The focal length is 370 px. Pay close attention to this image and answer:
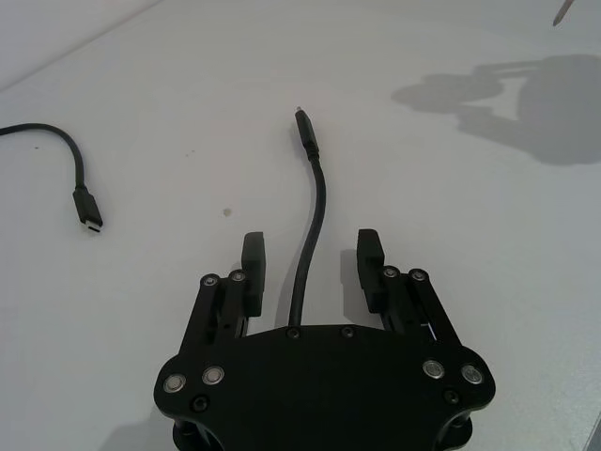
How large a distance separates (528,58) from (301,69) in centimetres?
15.4

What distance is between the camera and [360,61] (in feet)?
0.864

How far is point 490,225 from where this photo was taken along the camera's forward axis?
0.180 metres

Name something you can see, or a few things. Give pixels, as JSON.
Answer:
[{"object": "data cable", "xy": [318, 201]}]

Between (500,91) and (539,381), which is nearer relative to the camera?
(539,381)

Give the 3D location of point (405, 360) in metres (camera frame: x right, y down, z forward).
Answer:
(0.029, 0.036, 0.100)

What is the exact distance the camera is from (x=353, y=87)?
248mm

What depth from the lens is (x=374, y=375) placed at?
3.78 inches

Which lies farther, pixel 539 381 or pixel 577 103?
pixel 577 103

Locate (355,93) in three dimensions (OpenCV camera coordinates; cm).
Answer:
(3.7, -8.9, 24.5)

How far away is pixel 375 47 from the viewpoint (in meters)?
0.271

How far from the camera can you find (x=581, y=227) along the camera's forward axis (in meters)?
0.174

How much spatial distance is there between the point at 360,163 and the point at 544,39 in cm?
17.1

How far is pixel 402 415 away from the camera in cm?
8.6

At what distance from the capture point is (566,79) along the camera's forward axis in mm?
232

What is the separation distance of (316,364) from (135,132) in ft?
0.733

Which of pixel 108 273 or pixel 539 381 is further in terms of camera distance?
pixel 108 273

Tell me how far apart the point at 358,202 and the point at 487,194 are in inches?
2.63
